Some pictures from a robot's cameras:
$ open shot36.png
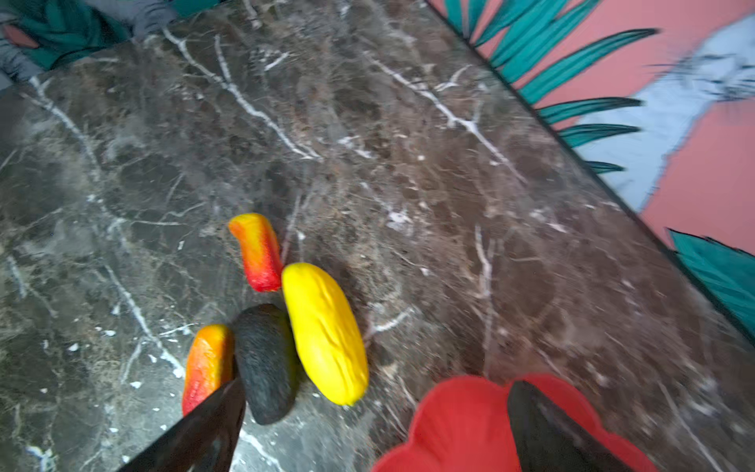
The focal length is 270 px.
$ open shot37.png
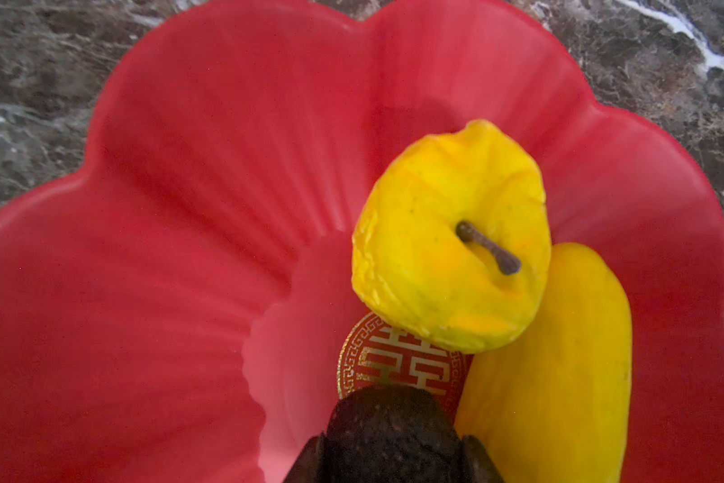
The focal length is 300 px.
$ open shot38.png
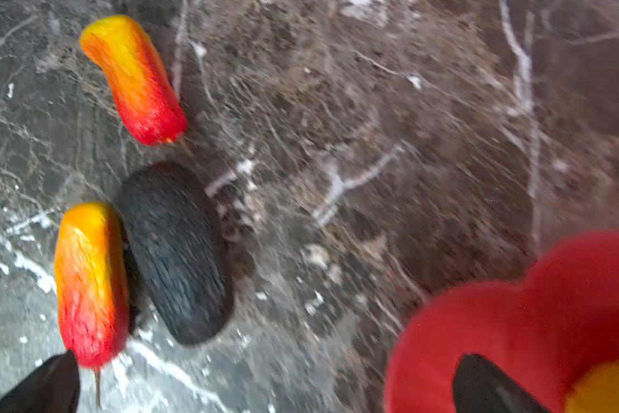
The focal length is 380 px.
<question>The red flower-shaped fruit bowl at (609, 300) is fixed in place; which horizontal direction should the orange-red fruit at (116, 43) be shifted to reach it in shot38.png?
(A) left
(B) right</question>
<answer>B</answer>
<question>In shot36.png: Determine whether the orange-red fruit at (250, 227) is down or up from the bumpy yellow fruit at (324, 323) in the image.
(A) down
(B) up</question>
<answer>B</answer>
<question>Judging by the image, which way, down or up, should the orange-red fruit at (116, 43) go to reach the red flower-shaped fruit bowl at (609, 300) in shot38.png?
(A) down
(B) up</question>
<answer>A</answer>
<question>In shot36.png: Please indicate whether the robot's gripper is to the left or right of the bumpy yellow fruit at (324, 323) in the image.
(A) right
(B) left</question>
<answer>A</answer>
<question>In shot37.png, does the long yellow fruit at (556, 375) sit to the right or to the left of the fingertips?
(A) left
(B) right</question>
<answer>B</answer>
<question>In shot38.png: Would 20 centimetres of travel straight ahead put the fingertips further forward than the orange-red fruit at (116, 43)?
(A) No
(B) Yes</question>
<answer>B</answer>
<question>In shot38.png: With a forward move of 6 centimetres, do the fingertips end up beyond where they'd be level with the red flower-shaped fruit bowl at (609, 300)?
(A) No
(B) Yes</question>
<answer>A</answer>
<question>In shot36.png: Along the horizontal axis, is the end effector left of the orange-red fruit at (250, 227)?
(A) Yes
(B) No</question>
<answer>B</answer>
